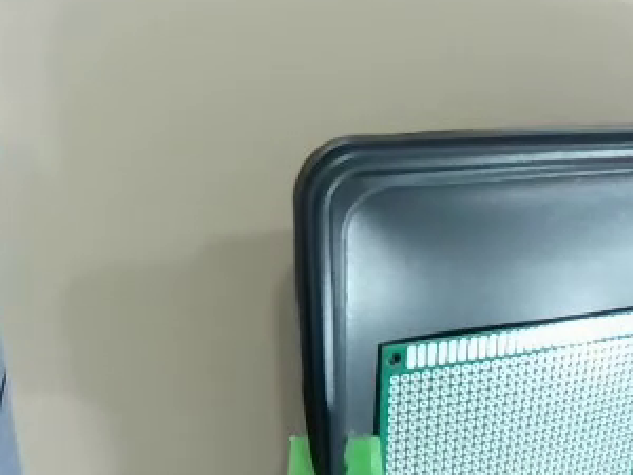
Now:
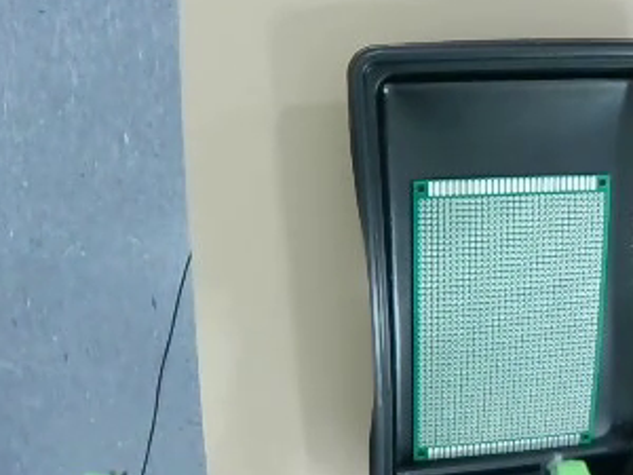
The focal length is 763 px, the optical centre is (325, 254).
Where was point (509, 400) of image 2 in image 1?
out of view
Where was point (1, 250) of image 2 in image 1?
out of view
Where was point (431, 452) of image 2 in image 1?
out of view
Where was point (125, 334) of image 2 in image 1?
out of view
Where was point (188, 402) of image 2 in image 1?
hidden
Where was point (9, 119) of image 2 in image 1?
out of view
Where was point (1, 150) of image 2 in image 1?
out of view
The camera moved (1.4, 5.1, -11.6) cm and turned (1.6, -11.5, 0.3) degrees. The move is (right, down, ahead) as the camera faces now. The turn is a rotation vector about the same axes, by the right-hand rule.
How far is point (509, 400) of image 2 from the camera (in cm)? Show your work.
In image 1: out of view, so can't triangulate
Depth by eye ≈ 30.2 cm
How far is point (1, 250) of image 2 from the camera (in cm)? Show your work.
In image 1: out of view, so can't triangulate
Depth by eye ≈ 120.9 cm
